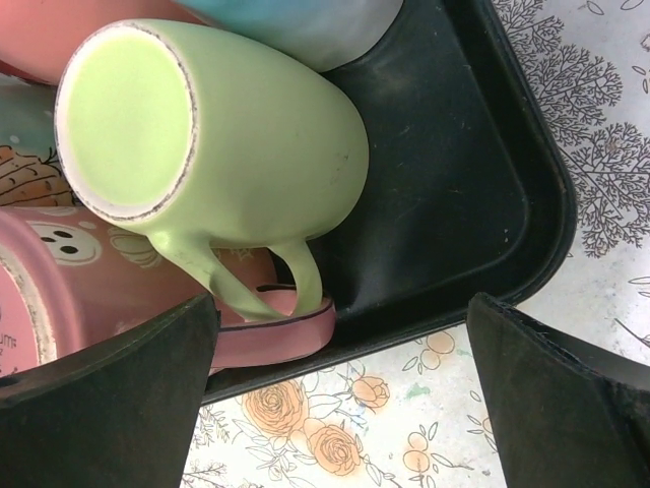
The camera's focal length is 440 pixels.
(1) With respect to the picture, does the pink mug at (x=29, y=33) head down or up to reach the black tray at (x=457, y=229)?
Solution: down
(2) Someone wants to drag the pink mug at (x=29, y=33) to the black tray at (x=457, y=229). Do they drag it right or left in the picture?
Solution: right
